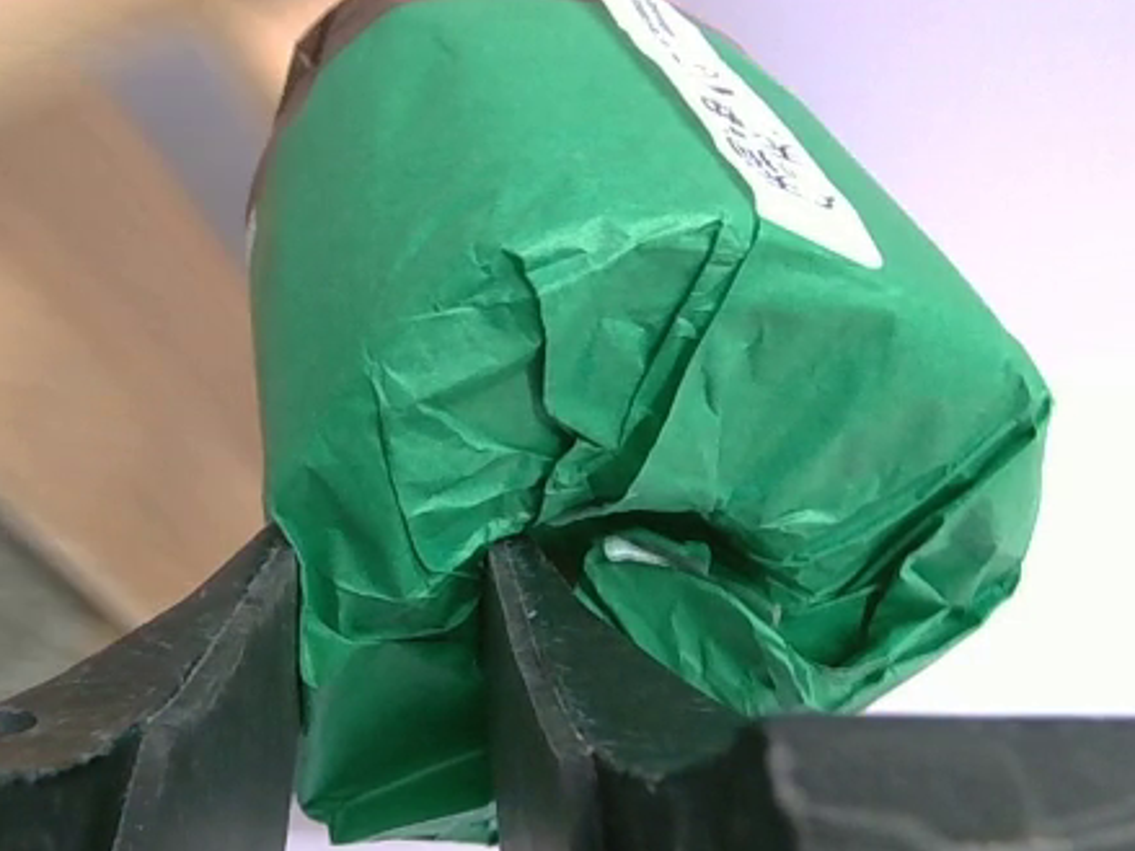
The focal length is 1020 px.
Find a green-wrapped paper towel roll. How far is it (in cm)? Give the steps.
Location: (593, 301)
Edges: (264, 423), (1011, 339)
Span in the image = sqrt((1011 - 264)^2 + (423 - 339)^2) = 752 px
Real span: about 9.9 cm
Depth = focal length * real span / span in the image = 1020 * 9.9 / 752 = 13.4 cm
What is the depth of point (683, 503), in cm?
13.2
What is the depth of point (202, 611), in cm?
10.3
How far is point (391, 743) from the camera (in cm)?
13.9
